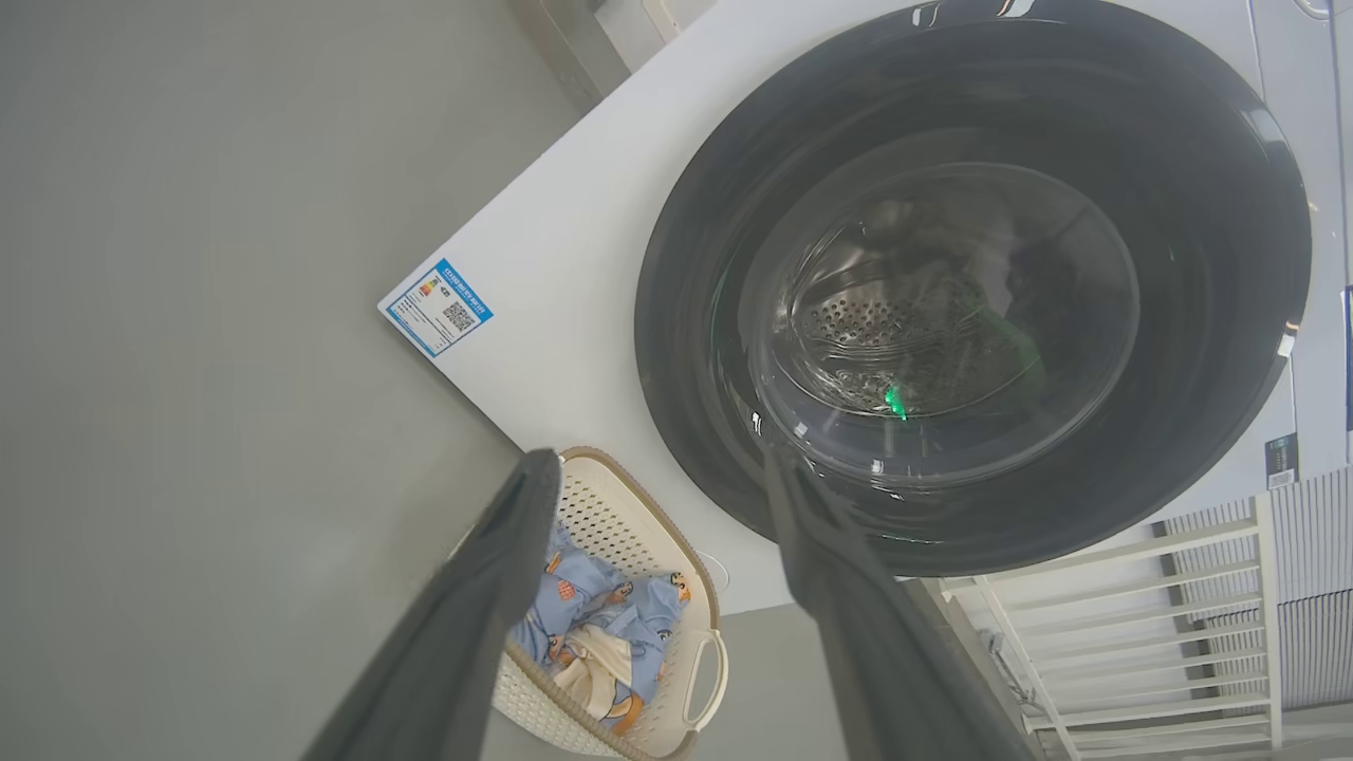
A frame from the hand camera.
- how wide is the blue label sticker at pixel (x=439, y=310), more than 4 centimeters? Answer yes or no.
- Yes.
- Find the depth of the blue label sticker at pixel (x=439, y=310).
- 50.3 centimeters.
